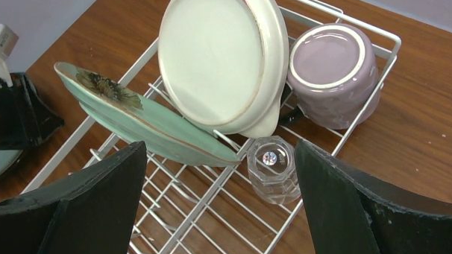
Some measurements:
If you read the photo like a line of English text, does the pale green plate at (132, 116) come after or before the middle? before
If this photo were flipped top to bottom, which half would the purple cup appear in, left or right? right
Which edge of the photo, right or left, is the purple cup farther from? left
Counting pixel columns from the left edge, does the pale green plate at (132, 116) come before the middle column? yes
